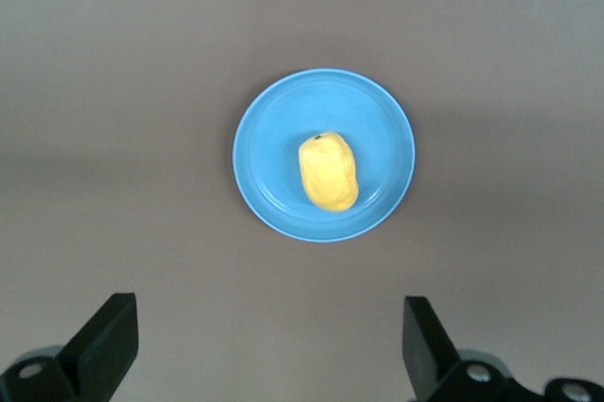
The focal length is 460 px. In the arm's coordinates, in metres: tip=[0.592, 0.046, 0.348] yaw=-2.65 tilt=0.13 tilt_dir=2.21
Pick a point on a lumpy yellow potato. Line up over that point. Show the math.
Lumpy yellow potato: at (326, 156)
Where the gripper would land: (285, 120)
Error right in the picture: about 0.043 m
Error up in the picture: about -0.031 m
Picture right, in the arm's axes = (cos(yaw), sin(yaw)) = (cos(-2.65), sin(-2.65)) = (-0.882, -0.472)
Picture up, in the arm's axes = (-sin(yaw), cos(yaw)) = (0.472, -0.882)
Move = error right * picture right + error up * picture up = 0.043 * (-0.882, -0.472) + (-0.031) * (0.472, -0.882) = (-0.053, 0.007) m
Target = tip + move = (0.592, 0.046) + (-0.053, 0.007) = (0.539, 0.053) m
Length of the move = sqrt((-0.053)^2 + 0.007^2) = 0.053 m
Lined up already (within 0.02 m)? 0.053 >= 0.02, so no
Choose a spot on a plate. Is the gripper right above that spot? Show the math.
Plate: at (313, 101)
Where the gripper would land: (285, 120)
Error right in the picture: about 0.031 m
Error up in the picture: about 0.021 m
Picture right, in the arm's axes = (cos(yaw), sin(yaw)) = (cos(-2.65), sin(-2.65)) = (-0.882, -0.472)
Picture up, in the arm's axes = (-sin(yaw), cos(yaw)) = (0.472, -0.882)
Move = error right * picture right + error up * picture up = 0.031 * (-0.882, -0.472) + 0.021 * (0.472, -0.882) = (-0.017, -0.033) m
Target = tip + move = (0.592, 0.046) + (-0.017, -0.033) = (0.575, 0.013) m
Length of the move = sqrt((-0.017)^2 + (-0.033)^2) = 0.037 m
Lined up (within 0.02 m)? 0.037 >= 0.02, so no
